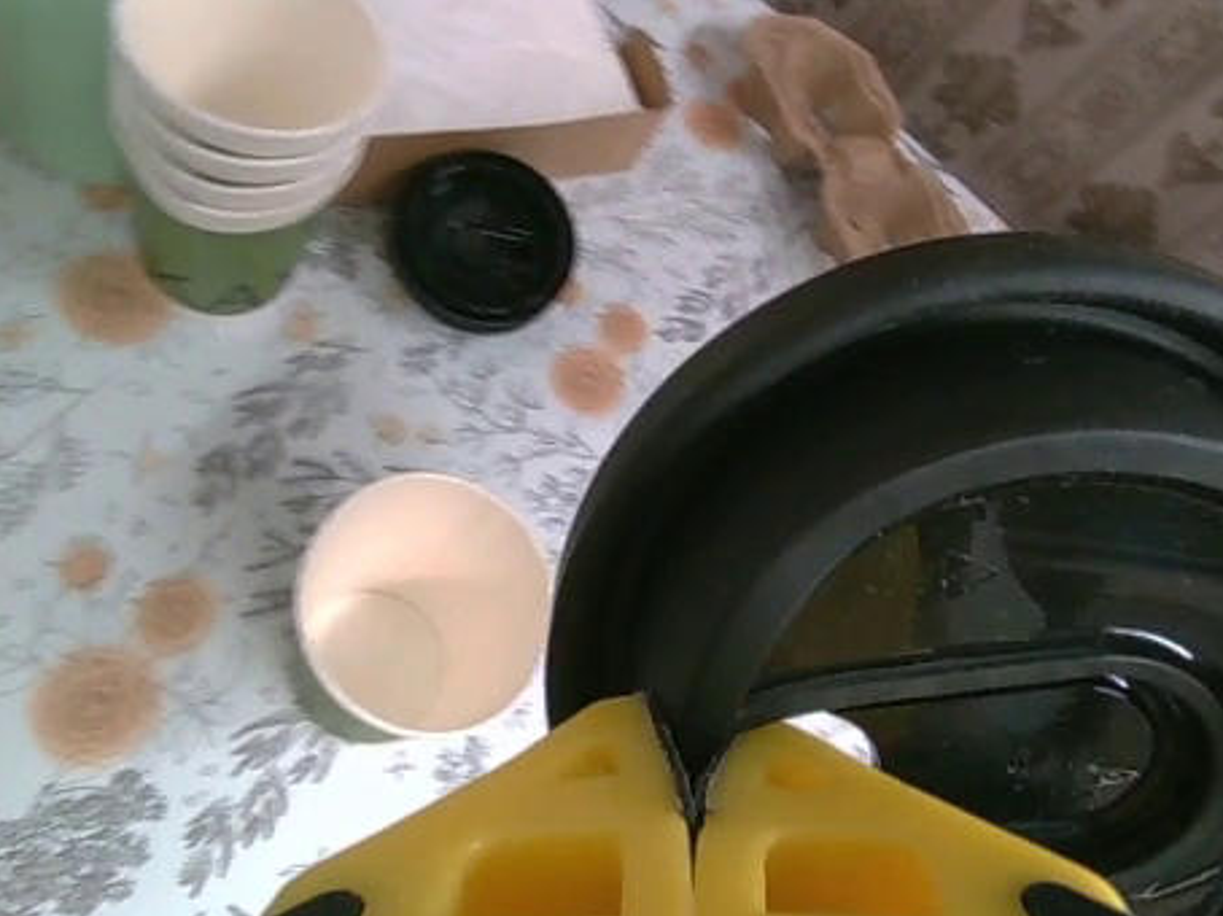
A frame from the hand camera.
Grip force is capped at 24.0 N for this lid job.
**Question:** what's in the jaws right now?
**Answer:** The yellow jaws appear to be gripping a round black lid by its edge.

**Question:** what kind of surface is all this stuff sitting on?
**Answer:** It's a table with a white covering printed with grey plants and orange-brown round blooms.

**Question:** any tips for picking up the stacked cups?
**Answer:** Use a light grip so the thin walls don't crush, and keep the stack upright so the cups don't slide apart.

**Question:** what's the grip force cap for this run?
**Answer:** The grip force is capped at 24.0 N.

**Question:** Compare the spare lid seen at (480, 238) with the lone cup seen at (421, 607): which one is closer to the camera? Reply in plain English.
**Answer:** The nearer one is the lone cup.

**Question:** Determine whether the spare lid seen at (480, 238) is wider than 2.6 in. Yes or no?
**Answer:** yes

